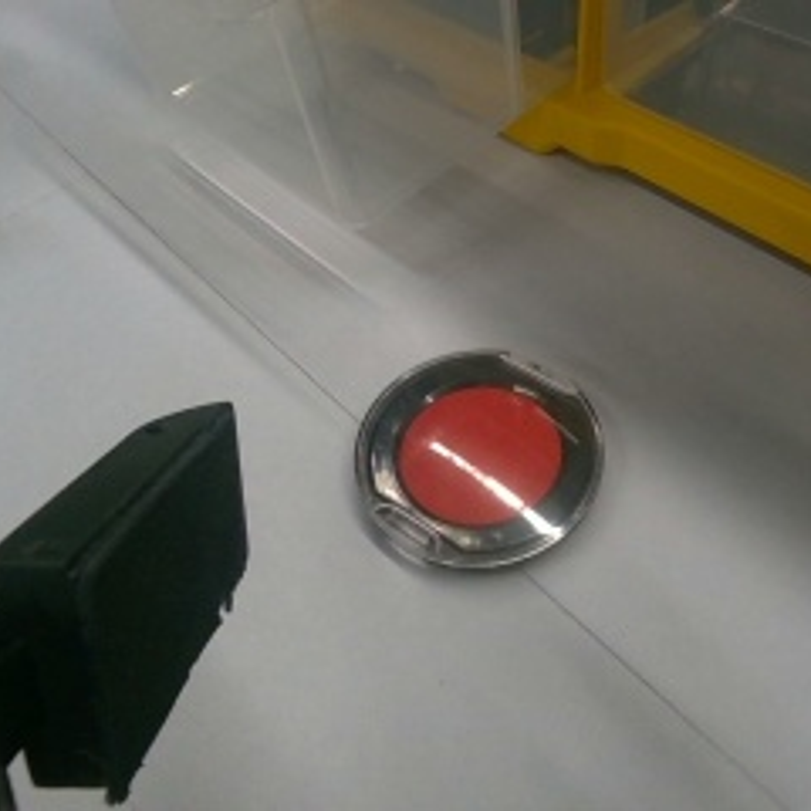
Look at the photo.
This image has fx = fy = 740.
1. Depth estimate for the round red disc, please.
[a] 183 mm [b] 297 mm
[a]
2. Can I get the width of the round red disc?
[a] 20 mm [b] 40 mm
[b]
